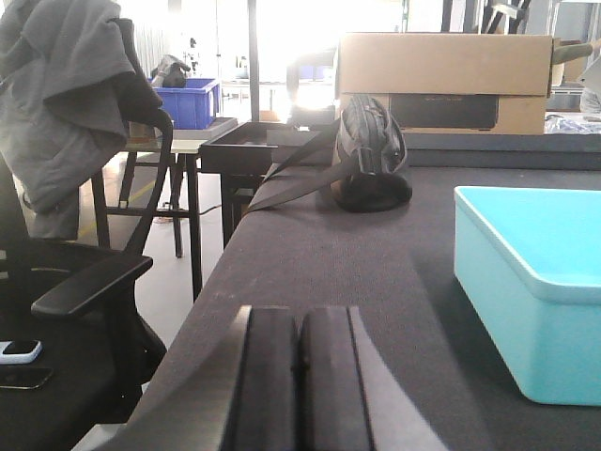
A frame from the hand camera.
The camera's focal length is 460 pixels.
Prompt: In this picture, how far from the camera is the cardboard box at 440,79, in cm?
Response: 110.2 cm

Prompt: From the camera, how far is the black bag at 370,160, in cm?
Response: 75.3 cm

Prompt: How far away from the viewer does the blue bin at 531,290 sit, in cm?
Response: 31.7 cm

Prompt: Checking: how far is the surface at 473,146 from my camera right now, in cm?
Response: 109.2 cm

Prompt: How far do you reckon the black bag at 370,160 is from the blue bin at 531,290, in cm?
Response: 45.7 cm

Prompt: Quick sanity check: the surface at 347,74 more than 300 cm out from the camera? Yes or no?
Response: no

